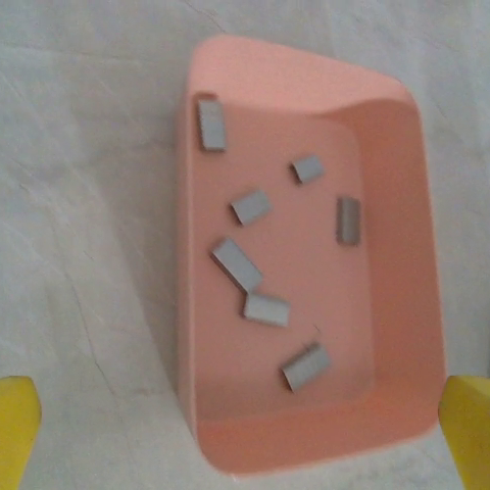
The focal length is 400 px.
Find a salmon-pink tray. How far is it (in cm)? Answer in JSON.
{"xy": [403, 306], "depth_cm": 21.7}
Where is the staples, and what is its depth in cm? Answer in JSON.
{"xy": [250, 206], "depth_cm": 21.1}
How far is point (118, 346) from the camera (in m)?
0.178
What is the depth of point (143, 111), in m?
0.198
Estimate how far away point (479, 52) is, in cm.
31.8
